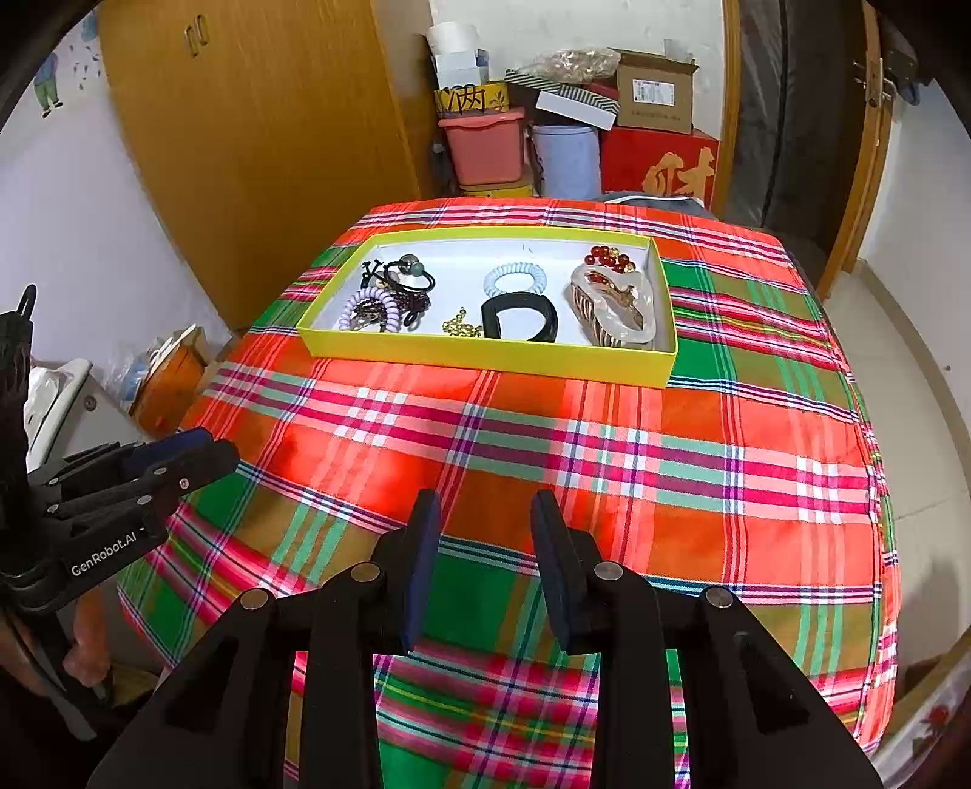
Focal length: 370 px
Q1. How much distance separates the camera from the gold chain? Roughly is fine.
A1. 28 centimeters.

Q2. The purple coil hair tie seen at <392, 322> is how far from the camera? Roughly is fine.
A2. 27 centimeters.

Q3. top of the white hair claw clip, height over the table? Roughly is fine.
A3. 4 centimeters.

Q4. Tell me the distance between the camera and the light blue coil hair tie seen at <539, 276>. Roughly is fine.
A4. 30 centimeters.

